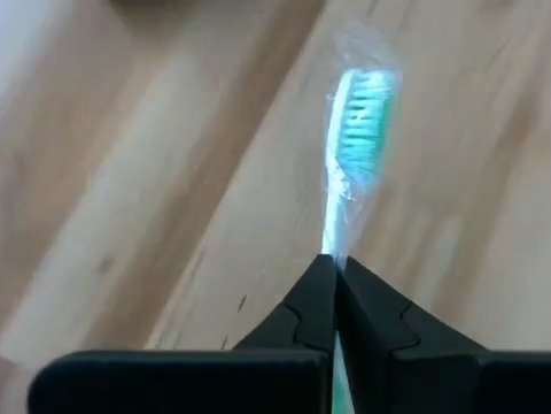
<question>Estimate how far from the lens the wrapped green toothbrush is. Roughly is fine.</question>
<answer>approx. 12 cm</answer>
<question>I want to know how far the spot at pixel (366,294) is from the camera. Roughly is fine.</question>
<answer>approx. 8 cm</answer>
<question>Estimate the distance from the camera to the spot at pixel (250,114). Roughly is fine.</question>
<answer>approx. 14 cm</answer>
